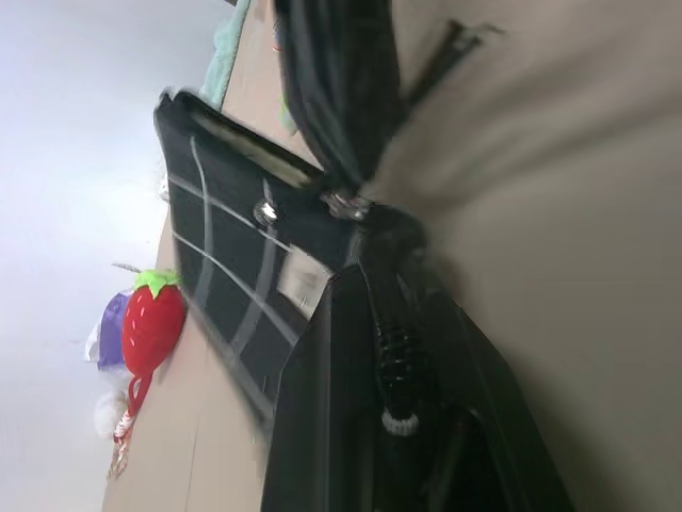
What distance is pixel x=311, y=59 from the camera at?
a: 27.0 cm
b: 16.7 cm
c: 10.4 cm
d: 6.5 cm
c
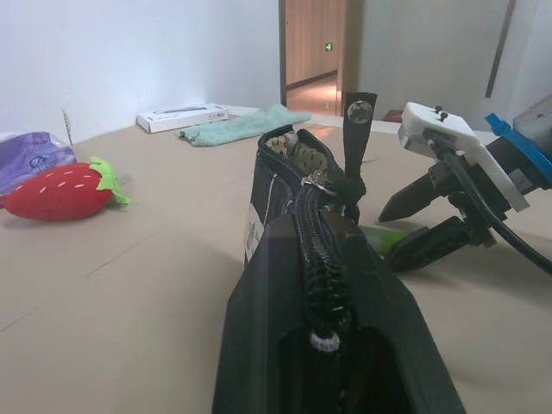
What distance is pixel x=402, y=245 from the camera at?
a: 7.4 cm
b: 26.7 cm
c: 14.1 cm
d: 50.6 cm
b
